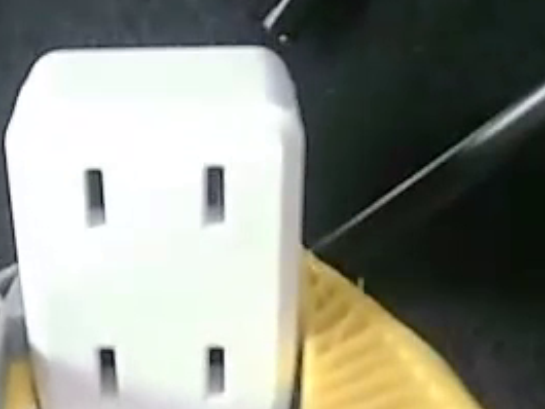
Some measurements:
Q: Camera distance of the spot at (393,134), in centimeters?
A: approx. 14.0 cm
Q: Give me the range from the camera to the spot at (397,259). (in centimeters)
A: approx. 14.4 cm
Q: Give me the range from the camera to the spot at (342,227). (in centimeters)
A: approx. 14.6 cm
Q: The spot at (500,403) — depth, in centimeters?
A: approx. 14.4 cm
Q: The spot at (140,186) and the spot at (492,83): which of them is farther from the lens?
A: the spot at (492,83)
